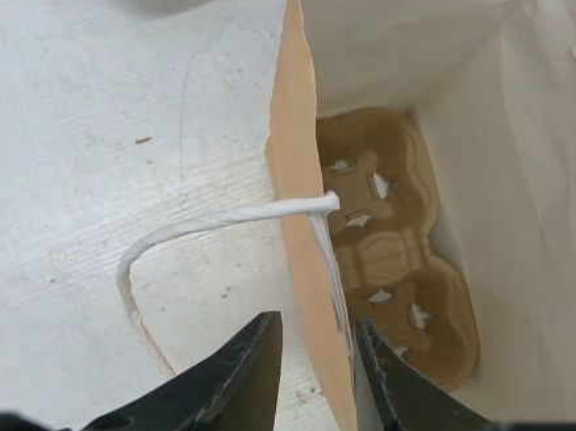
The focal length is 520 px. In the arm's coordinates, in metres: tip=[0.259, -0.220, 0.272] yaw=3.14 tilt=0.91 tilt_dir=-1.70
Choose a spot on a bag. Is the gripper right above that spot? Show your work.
Bag: at (524, 54)
Where the gripper would land: (276, 294)
Error right in the picture ~ 0.098 m
Error up in the picture ~ 0.112 m
Picture right, in the arm's axes = (cos(yaw), sin(yaw)) = (cos(3.14), sin(3.14)) = (-1.000, 0.002)
Picture up, in the arm's axes = (-sin(yaw), cos(yaw)) = (-0.002, -1.000)
Move = error right * picture right + error up * picture up = 0.098 * (-1.000, 0.002) + 0.112 * (-0.002, -1.000) = (-0.098, -0.112) m
Target = tip + move = (0.259, -0.220) + (-0.098, -0.112) = (0.161, -0.332) m
Length of the move = sqrt((-0.098)**2 + (-0.112)**2) = 0.149 m
Lined up (within 0.02 m)? 0.149 >= 0.02, so no
